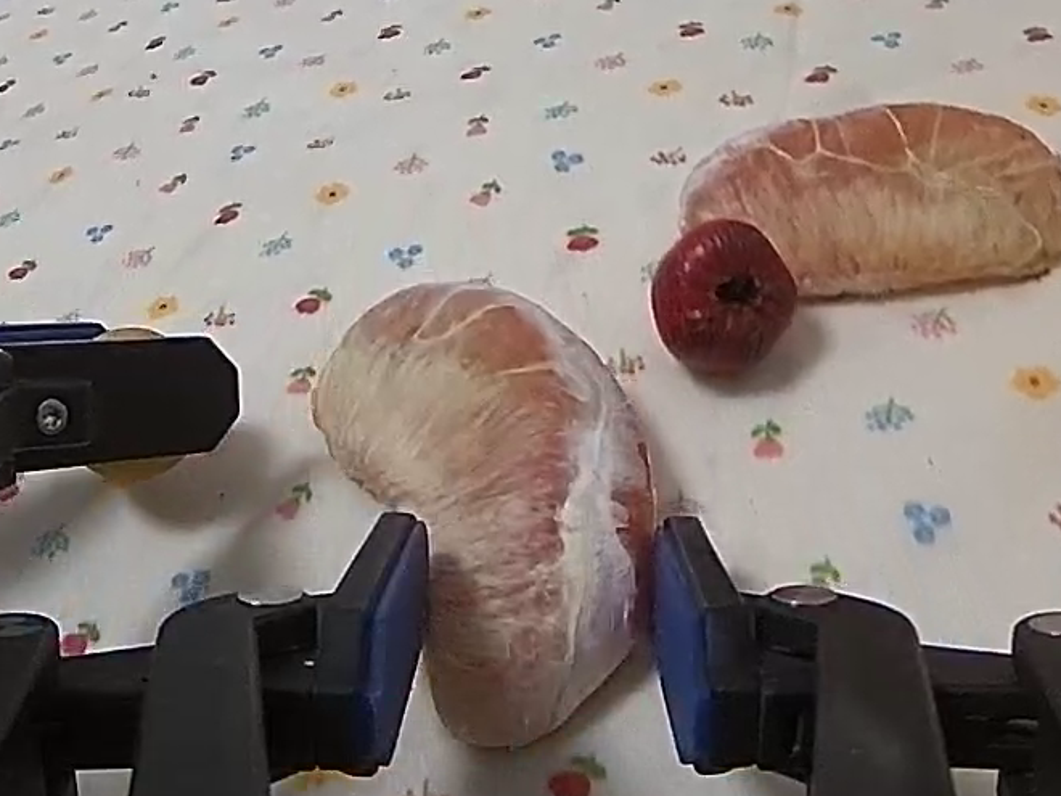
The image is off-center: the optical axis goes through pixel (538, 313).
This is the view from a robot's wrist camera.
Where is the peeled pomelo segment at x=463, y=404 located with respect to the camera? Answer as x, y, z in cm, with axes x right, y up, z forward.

(-1.1, -1.9, 15.7)

